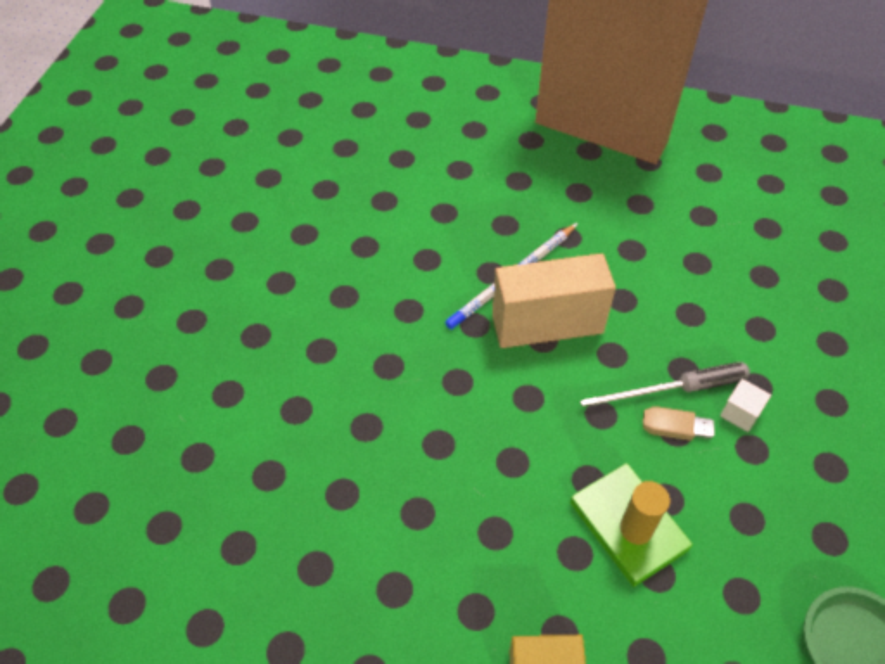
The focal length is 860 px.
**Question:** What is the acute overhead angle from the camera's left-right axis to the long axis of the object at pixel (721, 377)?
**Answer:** about 13 deg

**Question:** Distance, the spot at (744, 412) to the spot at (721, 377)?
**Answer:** about 0.03 metres

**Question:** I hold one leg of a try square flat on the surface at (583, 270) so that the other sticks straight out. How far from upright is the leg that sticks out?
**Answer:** about 0 deg

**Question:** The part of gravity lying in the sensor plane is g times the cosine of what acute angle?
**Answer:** about 55 deg

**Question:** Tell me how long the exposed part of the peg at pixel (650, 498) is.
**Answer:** about 0.04 metres

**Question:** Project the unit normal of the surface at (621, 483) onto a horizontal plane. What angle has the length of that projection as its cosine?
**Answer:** about 90 deg

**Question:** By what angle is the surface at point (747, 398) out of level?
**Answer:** about 1 deg

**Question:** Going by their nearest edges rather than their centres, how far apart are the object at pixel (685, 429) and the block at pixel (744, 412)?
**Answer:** about 0.01 metres

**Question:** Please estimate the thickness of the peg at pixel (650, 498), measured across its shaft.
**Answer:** about 0.02 metres

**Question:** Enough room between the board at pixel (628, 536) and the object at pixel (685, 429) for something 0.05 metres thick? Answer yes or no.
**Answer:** no

